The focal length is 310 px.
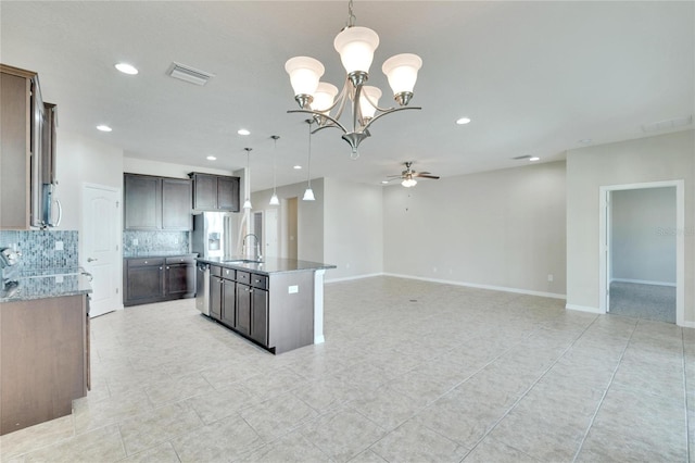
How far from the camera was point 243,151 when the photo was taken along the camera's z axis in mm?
5484

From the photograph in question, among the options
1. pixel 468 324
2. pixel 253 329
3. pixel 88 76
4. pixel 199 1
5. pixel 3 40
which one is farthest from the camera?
pixel 468 324

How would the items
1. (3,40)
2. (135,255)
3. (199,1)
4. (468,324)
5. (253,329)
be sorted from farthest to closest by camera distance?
(135,255) > (468,324) > (253,329) > (3,40) > (199,1)

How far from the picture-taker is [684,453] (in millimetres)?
1943

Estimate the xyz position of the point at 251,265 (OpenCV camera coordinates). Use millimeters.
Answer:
(-1259, 448, 4094)

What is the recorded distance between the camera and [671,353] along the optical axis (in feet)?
11.4

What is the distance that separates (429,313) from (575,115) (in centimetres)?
342

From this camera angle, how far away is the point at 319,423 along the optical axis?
221cm

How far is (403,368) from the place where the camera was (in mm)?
3104

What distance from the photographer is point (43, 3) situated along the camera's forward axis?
1933mm

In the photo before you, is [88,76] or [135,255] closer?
[88,76]

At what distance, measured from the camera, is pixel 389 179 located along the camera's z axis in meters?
8.40

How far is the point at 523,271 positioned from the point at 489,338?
359 cm

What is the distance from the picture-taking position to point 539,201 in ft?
21.9

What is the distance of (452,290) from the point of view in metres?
7.17

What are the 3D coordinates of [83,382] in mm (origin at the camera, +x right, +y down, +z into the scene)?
(-2028, 1154, 2396)

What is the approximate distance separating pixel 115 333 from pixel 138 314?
960mm

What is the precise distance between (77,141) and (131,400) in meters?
4.11

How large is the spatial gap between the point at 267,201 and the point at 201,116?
21.2 feet

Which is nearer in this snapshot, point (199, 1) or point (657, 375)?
point (199, 1)

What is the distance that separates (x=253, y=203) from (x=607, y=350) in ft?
32.5

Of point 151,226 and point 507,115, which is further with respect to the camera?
point 151,226

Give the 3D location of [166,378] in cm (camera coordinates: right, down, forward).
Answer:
(-167, 136, 289)
